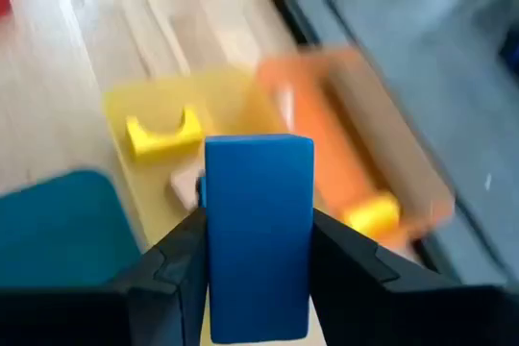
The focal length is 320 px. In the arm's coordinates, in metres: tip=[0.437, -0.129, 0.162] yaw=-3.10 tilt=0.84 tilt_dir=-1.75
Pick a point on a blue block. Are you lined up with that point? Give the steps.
Blue block: at (259, 231)
Going straight down, the gripper lands at: (251, 226)
Error right in the image ~ -0.005 m (as if seen from straight overhead; perspective puts the point's pixel right of the landing spot)
Error up in the image ~ -0.008 m
Image right, in the arm's axes = (cos(yaw), sin(yaw)) = (cos(-3.10), sin(-3.10)) = (-0.999, -0.042)
Image up, in the arm's axes = (-sin(yaw), cos(yaw)) = (0.042, -0.999)
Move = error right * image right + error up * image up = -0.005 * (-0.999, -0.042) + (-0.008) * (0.042, -0.999) = (0.005, 0.008) m
Target = tip + move = (0.437, -0.129) + (0.005, 0.008) = (0.442, -0.121) m
Distance to move = sqrt(0.005**2 + 0.008**2) = 0.009 m
Lined up (within 0.02 m)? 0.009 < 0.02, so yes
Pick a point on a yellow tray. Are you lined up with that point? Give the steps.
Yellow tray: at (202, 106)
Going straight down, the gripper lands at: (251, 226)
Error right in the image ~ 0.003 m
Error up in the image ~ 0.155 m
Image right, in the arm's axes = (cos(yaw), sin(yaw)) = (cos(-3.10), sin(-3.10)) = (-0.999, -0.042)
Image up, in the arm's axes = (-sin(yaw), cos(yaw)) = (0.042, -0.999)
Move = error right * image right + error up * image up = 0.003 * (-0.999, -0.042) + 0.155 * (0.042, -0.999) = (0.004, -0.155) m
Target = tip + move = (0.437, -0.129) + (0.004, -0.155) = (0.441, -0.284) m
Distance to move = sqrt(0.004**2 + (-0.155)**2) = 0.155 m
Lined up (within 0.02 m)? 0.155 >= 0.02, so no
